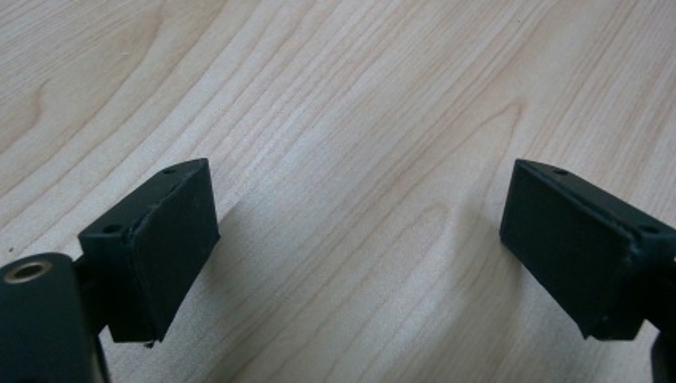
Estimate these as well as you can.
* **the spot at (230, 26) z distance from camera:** 13.0 centimetres
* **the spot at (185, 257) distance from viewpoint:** 7.4 centimetres
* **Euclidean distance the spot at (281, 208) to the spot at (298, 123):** 3.0 centimetres
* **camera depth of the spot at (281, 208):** 10.4 centimetres
